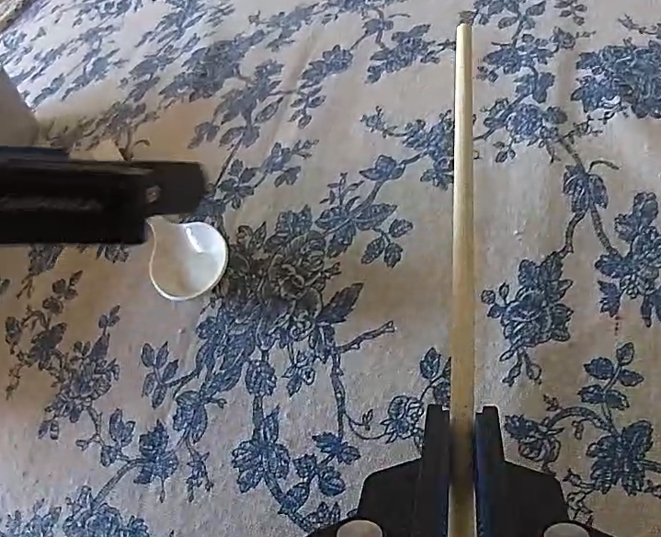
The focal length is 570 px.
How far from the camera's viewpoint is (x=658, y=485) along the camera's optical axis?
0.134 m

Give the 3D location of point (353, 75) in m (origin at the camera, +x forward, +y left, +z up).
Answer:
(0.279, -0.009, 0.098)

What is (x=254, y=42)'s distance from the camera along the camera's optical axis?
326 millimetres

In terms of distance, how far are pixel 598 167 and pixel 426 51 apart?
118 millimetres

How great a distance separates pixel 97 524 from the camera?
6.93 inches

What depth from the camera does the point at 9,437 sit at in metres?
0.208

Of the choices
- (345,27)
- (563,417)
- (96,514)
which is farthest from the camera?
(345,27)

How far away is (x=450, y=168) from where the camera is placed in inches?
8.86

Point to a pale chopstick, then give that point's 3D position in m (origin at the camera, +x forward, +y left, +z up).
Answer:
(461, 218), at (0.153, -0.036, 0.014)

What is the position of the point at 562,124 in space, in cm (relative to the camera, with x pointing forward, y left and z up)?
(22.4, -9.7, 6.3)

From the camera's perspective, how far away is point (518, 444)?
154mm

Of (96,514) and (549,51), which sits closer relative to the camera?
(96,514)

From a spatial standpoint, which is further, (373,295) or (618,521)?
(373,295)

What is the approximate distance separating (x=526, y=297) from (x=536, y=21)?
179mm

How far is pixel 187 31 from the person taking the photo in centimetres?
36.2

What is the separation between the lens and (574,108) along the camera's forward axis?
23.0 cm

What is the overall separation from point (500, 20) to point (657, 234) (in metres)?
0.164

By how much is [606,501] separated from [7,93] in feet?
1.243
